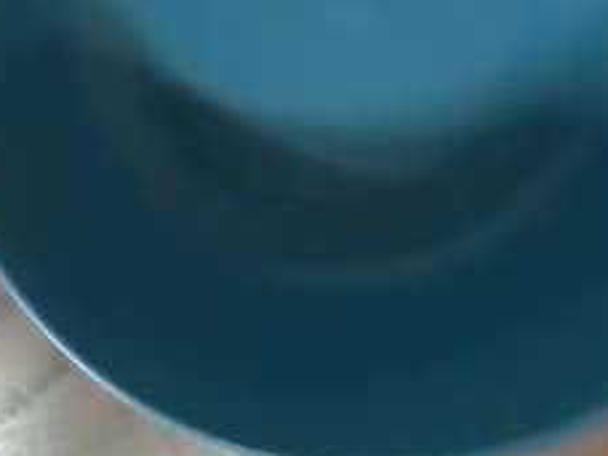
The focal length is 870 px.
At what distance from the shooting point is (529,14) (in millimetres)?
214

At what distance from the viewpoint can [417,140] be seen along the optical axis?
0.714 ft

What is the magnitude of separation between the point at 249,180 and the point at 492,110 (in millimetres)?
60

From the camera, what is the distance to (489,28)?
213 mm

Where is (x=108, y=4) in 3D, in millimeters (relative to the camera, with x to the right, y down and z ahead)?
(-45, -51, 193)

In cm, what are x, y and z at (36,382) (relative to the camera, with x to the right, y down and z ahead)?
(-7.0, 4.0, 21.7)

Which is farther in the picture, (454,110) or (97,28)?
(454,110)

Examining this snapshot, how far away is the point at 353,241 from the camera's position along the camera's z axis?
0.715 ft

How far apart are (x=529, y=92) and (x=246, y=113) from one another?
67 millimetres

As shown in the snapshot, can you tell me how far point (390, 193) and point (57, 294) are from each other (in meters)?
0.094

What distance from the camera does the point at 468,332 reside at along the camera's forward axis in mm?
196

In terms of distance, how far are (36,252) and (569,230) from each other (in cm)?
11.9

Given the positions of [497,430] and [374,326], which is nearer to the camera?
[497,430]

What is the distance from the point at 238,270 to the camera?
0.686ft

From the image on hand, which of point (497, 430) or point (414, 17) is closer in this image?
point (497, 430)

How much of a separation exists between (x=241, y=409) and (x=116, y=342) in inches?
1.11

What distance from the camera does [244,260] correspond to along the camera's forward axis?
0.212 metres

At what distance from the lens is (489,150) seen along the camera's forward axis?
8.61 inches

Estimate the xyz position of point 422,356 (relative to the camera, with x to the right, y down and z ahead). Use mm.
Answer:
(25, 28, 193)

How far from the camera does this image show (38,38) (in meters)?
0.178
